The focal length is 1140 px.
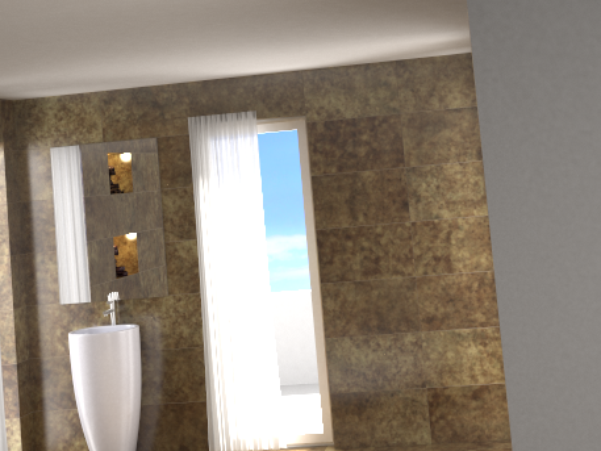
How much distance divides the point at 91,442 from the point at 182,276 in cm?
119

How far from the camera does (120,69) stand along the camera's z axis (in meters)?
6.60

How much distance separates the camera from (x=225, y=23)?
16.7 ft

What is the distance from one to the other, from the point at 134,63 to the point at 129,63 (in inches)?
1.4

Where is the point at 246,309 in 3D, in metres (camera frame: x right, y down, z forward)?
(-0.36, 0.55, 7.74)

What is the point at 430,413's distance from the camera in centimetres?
757

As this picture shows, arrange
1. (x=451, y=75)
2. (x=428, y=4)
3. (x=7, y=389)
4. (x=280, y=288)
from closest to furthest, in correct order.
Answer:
(x=428, y=4), (x=451, y=75), (x=7, y=389), (x=280, y=288)

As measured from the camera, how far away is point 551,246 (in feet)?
11.9

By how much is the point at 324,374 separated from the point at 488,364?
1102mm

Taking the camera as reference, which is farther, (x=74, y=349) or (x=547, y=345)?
(x=74, y=349)

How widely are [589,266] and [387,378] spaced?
4.12 m

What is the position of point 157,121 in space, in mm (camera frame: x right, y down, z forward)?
(-983, -717, 7816)

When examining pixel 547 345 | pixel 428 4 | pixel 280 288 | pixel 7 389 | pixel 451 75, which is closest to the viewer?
pixel 547 345

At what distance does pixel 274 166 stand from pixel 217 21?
18197 mm

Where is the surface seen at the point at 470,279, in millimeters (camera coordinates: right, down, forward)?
(1104, 340, 7470)

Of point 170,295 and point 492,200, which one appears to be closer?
point 492,200

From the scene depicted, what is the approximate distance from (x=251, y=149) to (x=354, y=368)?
1.59m

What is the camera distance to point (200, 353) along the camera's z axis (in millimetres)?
7846

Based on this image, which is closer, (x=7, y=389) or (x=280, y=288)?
(x=7, y=389)

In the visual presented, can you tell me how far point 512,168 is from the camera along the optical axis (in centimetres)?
362

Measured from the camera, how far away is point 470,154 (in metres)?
7.42

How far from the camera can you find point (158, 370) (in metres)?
7.91

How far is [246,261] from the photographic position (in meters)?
7.71
